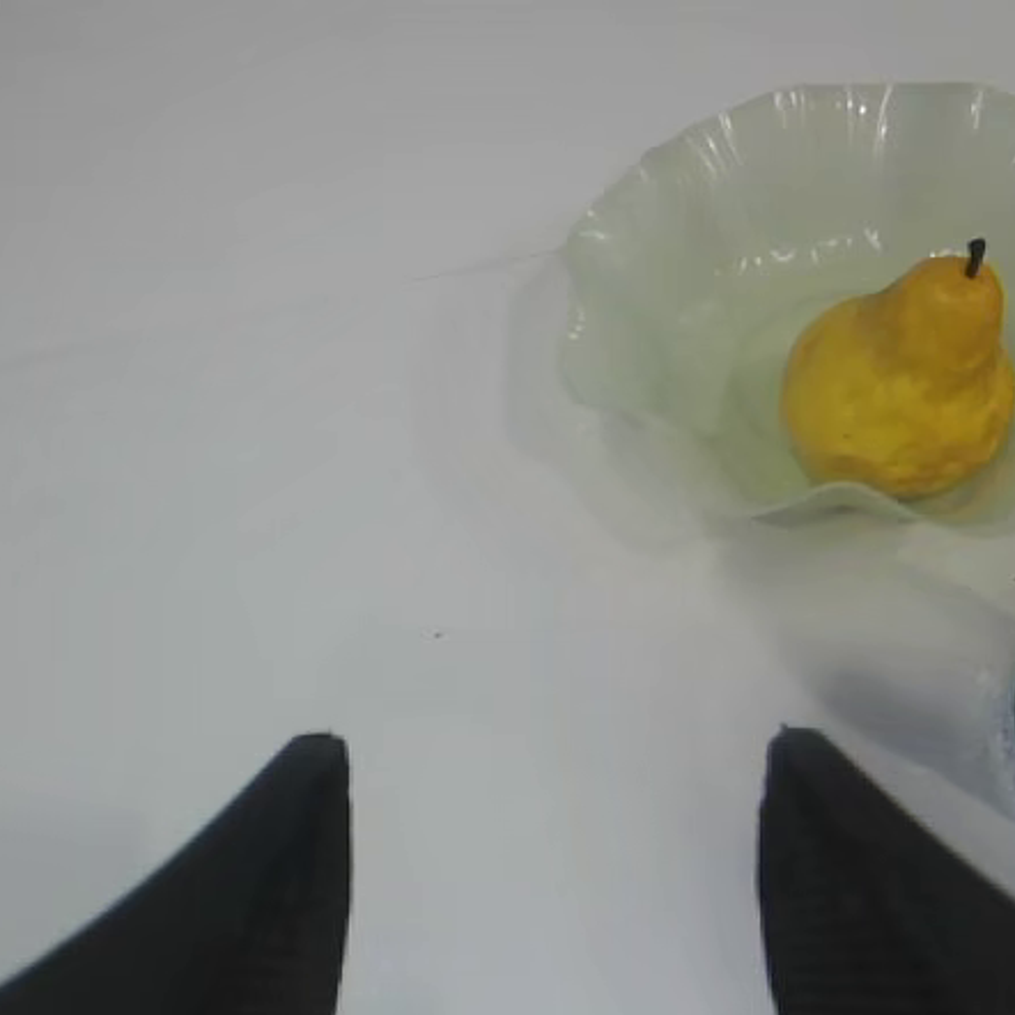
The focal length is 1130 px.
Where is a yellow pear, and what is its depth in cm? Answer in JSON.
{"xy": [901, 380], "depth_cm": 34.8}
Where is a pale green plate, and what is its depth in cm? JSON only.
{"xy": [797, 200], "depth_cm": 46.4}
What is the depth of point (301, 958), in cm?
9.8
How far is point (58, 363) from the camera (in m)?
0.510
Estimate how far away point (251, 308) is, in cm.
51.2
